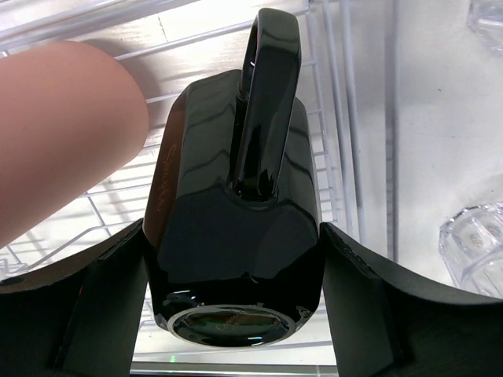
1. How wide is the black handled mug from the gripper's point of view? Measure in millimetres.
63 mm
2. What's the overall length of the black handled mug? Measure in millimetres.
119 mm
